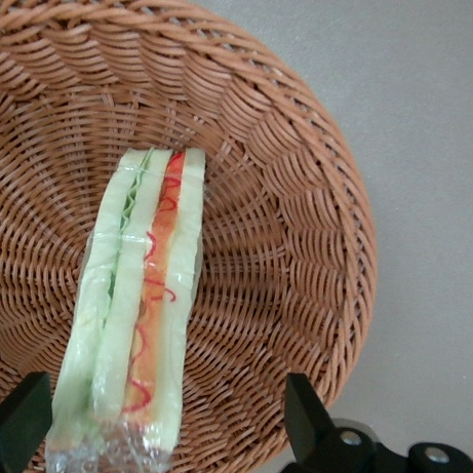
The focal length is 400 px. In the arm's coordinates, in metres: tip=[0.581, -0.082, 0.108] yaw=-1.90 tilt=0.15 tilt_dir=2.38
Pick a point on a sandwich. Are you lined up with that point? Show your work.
Sandwich: pixel (138, 318)
Spot straight below the gripper: (171, 379)
Gap right in the picture ≈ -0.014 m
Gap up in the picture ≈ 0.024 m
Picture right, in the arm's axes = (cos(yaw), sin(yaw)) = (cos(-1.90), sin(-1.90)) = (-0.323, -0.946)
Picture up, in the arm's axes = (-sin(yaw), cos(yaw)) = (0.946, -0.323)
Move = gap right × picture right + gap up × picture up = -0.014 × (-0.323, -0.946) + 0.024 × (0.946, -0.323) = (0.027, 0.005) m
Target = tip + move = (0.581, -0.082) + (0.027, 0.005) = (0.608, -0.077) m
Length of the move = √(0.027² + 0.005²) = 0.027 m
Lined up (within 0.02 m)? 0.027 ≥ 0.02, so no
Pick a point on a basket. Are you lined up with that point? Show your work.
Basket: pixel (301, 204)
Spot straight below the gripper: (171, 379)
Gap right in the picture ≈ 0.063 m
Gap up in the picture ≈ 0.057 m
Picture right, in the arm's axes = (cos(yaw), sin(yaw)) = (cos(-1.90), sin(-1.90)) = (-0.323, -0.946)
Picture up, in the arm's axes = (-sin(yaw), cos(yaw)) = (0.946, -0.323)
Move = gap right × picture right + gap up × picture up = 0.063 × (-0.323, -0.946) + 0.057 × (0.946, -0.323) = (0.034, -0.078) m
Target = tip + move = (0.581, -0.082) + (0.034, -0.078) = (0.615, -0.160) m
Length of the move = √(0.034² + (-0.078)²) = 0.085 m
Lined up (within 0.02 m)? 0.085 ≥ 0.02, so no
